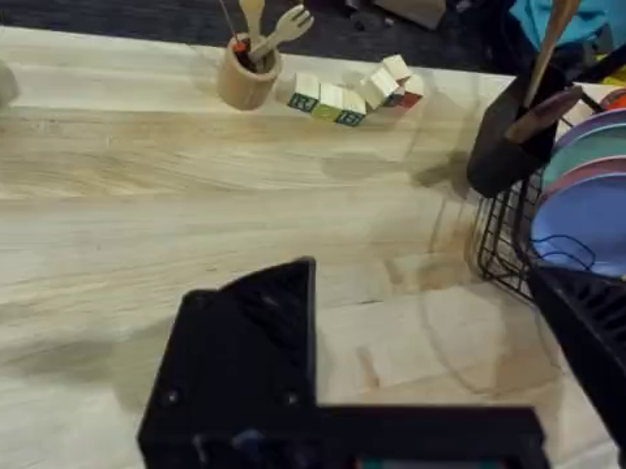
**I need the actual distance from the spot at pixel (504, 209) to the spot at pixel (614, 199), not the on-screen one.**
A straight line from the spot at pixel (504, 209) to the spot at pixel (614, 199) would be 5.0 inches long.

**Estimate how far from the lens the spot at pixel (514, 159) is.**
The range from the camera to the spot at pixel (514, 159) is 20.7 inches.

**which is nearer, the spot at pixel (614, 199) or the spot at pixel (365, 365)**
From the camera's viewpoint, the closer of the spot at pixel (614, 199) and the spot at pixel (365, 365) is the spot at pixel (365, 365).

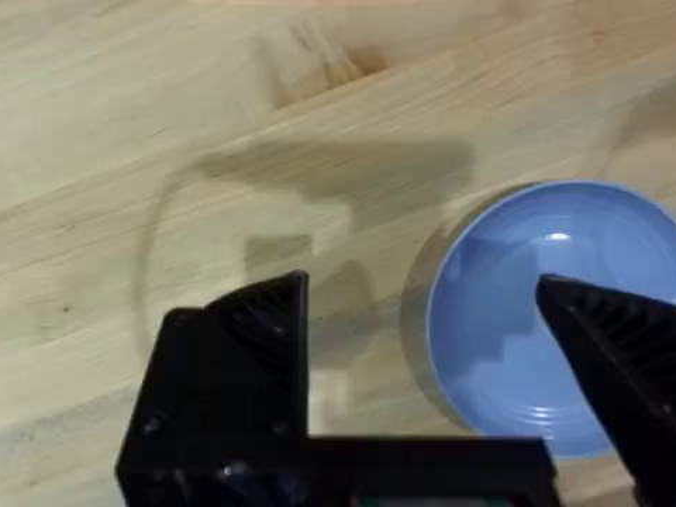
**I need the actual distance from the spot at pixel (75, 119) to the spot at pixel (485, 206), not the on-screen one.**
A straight line from the spot at pixel (75, 119) to the spot at pixel (485, 206) would be 10.7 inches long.

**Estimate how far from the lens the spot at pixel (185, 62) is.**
The range from the camera to the spot at pixel (185, 62) is 12.8 inches.

